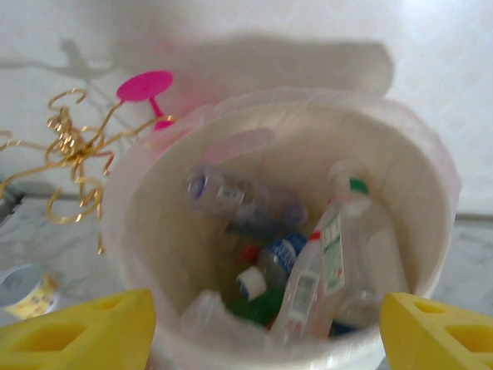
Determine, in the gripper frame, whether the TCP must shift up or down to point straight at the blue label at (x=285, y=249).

down

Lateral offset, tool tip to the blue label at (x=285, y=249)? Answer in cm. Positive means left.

-1.9

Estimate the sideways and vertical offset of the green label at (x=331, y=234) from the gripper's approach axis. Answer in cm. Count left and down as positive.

-5.7, 9.7

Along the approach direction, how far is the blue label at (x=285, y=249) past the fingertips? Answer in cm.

23.6

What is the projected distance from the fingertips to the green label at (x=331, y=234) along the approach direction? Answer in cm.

18.2

